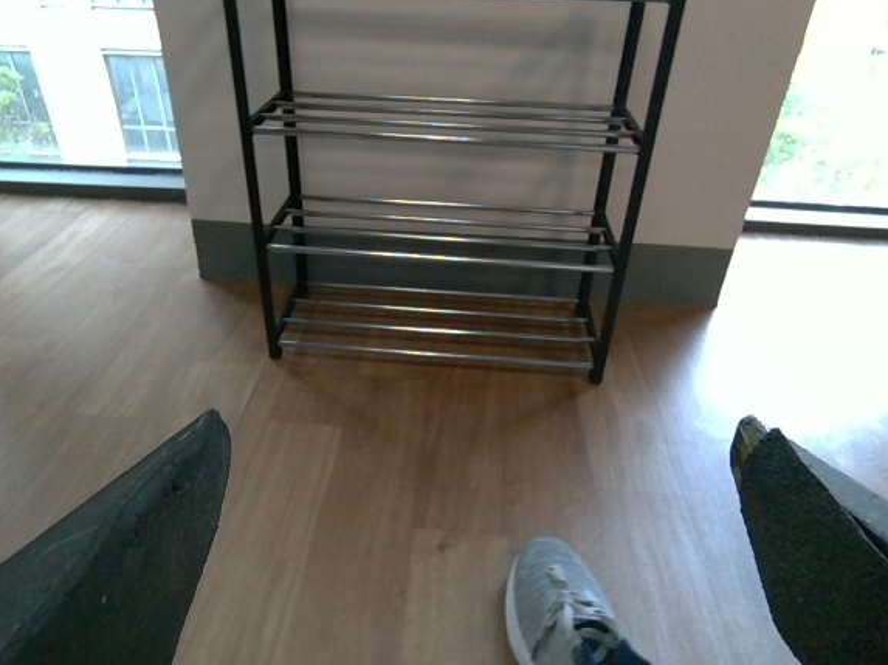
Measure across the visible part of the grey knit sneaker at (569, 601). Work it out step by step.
Real span ≈ 9.0 cm
Edges: (505, 601), (606, 601)
Apparent span = 606 − 505 = 101 px
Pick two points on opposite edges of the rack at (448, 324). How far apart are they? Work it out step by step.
Real span ≈ 48.3 cm
Edges: (242, 151), (651, 151)
Apparent span = 651 − 242 = 409 px
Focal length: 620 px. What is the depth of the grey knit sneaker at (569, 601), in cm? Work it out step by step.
Depth = focal length × real span ÷ apparent span = 620 × 9.0 ÷ 101 = 55.2 cm
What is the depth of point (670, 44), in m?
0.619
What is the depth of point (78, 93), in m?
1.537
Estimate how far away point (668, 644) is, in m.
0.593
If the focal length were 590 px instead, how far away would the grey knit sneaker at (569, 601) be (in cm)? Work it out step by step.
Depth = focal length × real span ÷ apparent span = 590 × 9.0 ÷ 101 = 52.6 cm
